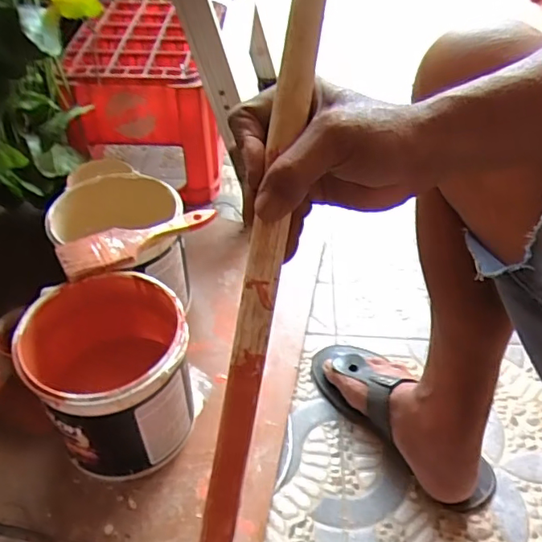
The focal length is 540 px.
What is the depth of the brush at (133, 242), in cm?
68.4
